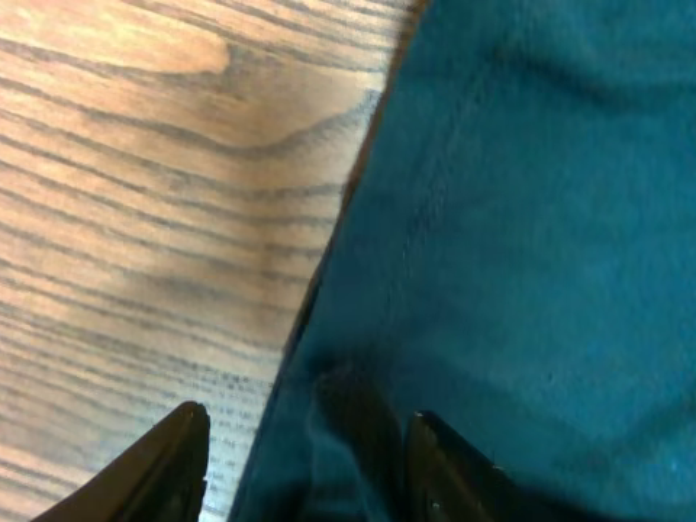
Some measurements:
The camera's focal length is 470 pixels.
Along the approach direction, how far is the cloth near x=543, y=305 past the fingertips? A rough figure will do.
0.03 meters
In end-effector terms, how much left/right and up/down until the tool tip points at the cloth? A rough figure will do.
right: 0.06 meters, up: 0.01 meters
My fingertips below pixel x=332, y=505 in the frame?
no
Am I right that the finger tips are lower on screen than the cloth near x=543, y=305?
yes
